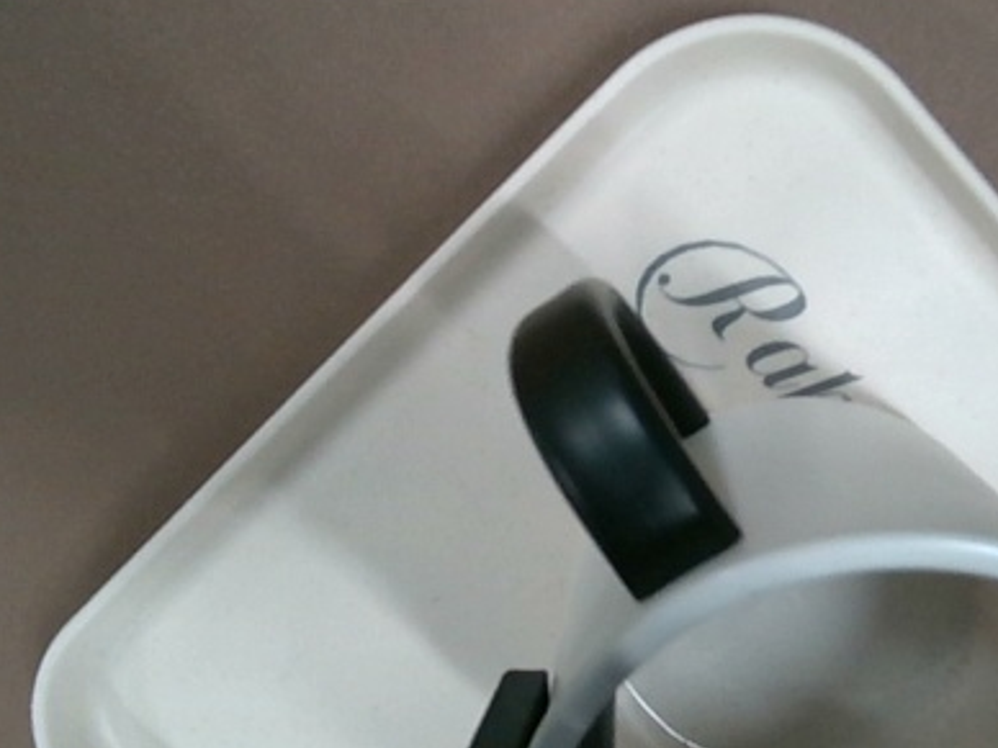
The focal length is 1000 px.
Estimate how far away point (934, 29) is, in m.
0.177
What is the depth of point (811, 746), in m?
0.202
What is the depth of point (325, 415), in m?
0.190
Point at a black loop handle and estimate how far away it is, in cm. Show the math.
Position in the image: (621, 438)
Edge pixels: (540, 305), (699, 564)
Apparent span = √((699 − 540)² + (564 − 305)²) = 304 px
Physical span ≈ 3.8 cm
Distance = focal length × physical span / apparent span = 1000 × 3.8 / 304 = 12.5 cm
